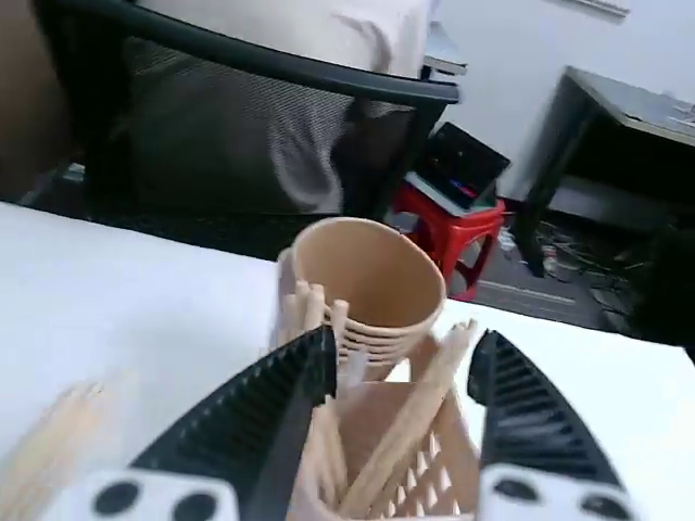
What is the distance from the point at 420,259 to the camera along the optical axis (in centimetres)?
26.1

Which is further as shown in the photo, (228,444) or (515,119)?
(515,119)

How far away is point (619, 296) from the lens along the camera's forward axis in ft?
6.142

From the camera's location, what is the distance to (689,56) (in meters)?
1.847

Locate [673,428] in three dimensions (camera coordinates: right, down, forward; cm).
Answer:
(30.0, 15.7, 44.4)

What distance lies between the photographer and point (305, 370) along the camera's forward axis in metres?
0.113

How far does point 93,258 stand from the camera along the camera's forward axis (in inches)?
17.28

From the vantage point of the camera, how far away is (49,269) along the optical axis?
0.418 metres

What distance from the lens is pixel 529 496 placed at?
0.075 m

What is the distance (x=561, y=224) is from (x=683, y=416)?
1879 millimetres

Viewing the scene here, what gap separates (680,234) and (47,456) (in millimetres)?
1856

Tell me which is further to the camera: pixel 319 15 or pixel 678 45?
pixel 678 45

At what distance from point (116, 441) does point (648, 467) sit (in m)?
0.412

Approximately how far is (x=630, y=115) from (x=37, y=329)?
1.742m

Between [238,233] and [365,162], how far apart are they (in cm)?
21.7

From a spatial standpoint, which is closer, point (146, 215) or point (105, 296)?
point (105, 296)

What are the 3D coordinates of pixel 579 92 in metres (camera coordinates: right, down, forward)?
(0.932, -0.634, 1.942)

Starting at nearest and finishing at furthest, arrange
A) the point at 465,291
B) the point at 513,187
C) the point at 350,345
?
the point at 350,345
the point at 465,291
the point at 513,187

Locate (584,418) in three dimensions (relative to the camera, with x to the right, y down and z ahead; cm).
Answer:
(21.2, 14.3, 43.2)

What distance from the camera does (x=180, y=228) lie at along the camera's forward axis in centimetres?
71.7

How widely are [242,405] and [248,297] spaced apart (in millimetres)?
351

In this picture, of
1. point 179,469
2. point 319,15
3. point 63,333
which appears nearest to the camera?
point 179,469

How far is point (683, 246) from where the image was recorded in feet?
5.268
